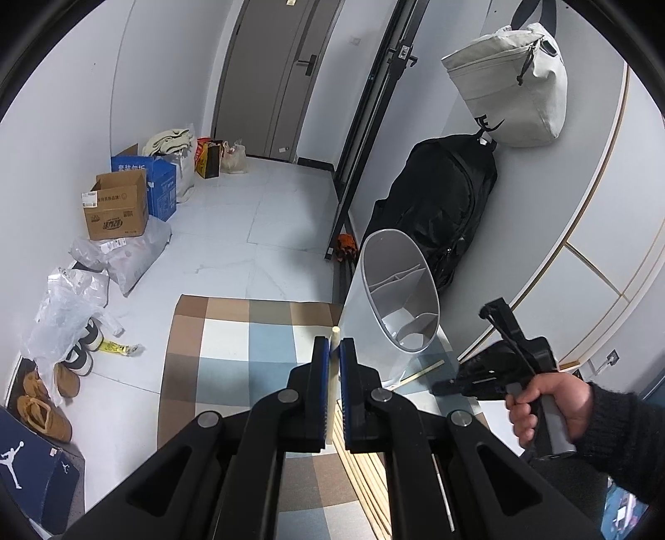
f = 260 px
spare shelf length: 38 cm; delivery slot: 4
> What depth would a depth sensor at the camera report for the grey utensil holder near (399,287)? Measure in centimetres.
27.9 cm
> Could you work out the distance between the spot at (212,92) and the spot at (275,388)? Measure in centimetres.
246.1 cm
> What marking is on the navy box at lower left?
It has a white logo of a leaping figure.
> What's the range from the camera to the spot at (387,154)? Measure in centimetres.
106.8 cm
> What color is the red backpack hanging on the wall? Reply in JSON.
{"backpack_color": "black", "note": "the hanging backpack is not red"}
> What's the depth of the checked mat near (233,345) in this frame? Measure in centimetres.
30.8 cm
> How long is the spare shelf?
The spare shelf is 38 cm long.
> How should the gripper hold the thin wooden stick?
Gently, to avoid snapping it.
